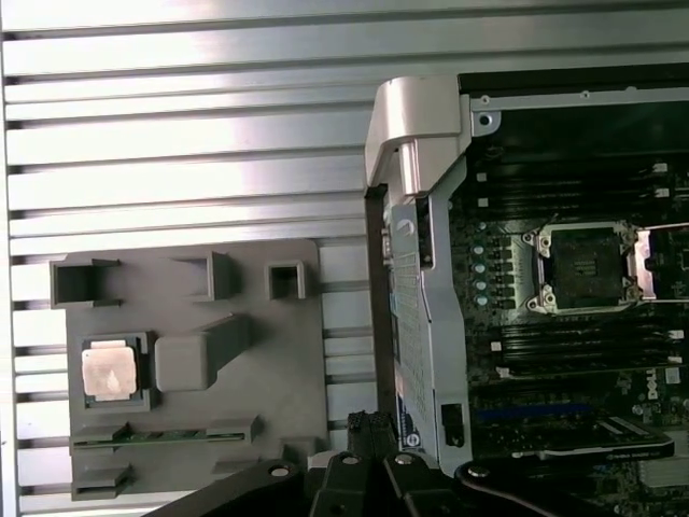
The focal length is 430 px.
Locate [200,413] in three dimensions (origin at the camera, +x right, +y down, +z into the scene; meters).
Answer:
(-0.120, 0.128, 0.361)

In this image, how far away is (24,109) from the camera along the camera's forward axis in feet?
1.23

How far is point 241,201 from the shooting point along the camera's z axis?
0.37 metres

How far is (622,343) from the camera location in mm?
349

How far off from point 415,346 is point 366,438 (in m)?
0.12

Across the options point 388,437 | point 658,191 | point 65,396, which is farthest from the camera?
point 65,396

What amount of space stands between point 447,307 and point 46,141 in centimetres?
37.7

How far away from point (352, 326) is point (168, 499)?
21.4 centimetres

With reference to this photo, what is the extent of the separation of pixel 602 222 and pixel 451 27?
0.21m

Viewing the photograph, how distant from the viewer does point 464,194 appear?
35.1cm

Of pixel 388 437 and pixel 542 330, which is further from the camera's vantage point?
pixel 542 330

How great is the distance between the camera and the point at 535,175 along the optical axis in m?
0.35

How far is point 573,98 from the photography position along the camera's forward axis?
0.676ft

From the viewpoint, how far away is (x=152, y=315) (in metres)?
0.36

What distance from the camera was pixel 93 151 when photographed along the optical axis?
374 mm

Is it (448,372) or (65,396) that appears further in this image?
(65,396)

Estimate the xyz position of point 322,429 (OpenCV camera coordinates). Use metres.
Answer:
(-0.017, 0.142, 0.363)
